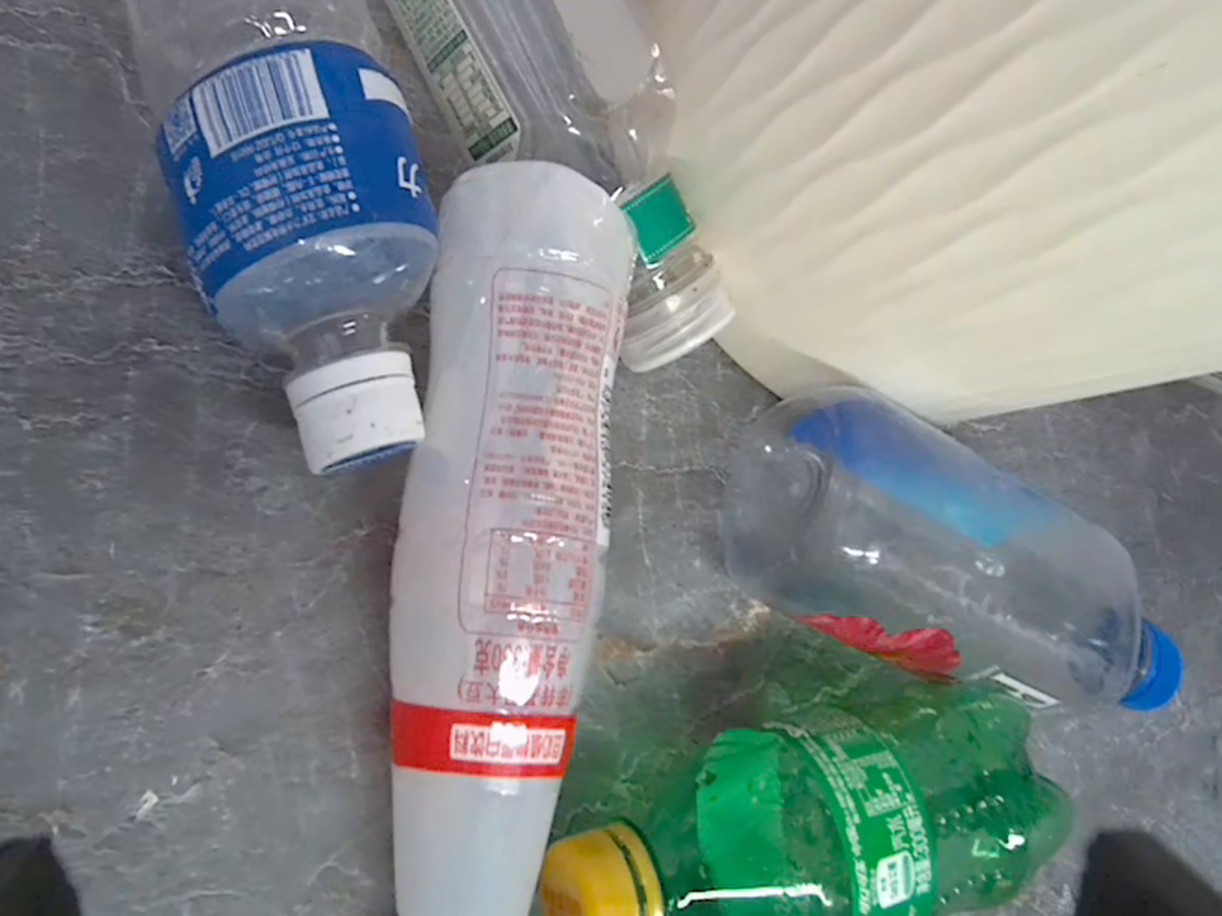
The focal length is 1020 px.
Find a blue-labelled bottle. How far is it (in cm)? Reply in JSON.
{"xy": [270, 89], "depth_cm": 23.8}
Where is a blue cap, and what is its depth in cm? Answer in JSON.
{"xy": [1163, 666], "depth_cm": 36.3}
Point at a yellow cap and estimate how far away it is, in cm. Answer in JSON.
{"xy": [601, 898], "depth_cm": 24.2}
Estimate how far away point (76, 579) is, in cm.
24.6
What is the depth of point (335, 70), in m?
0.246
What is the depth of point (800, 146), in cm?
28.7
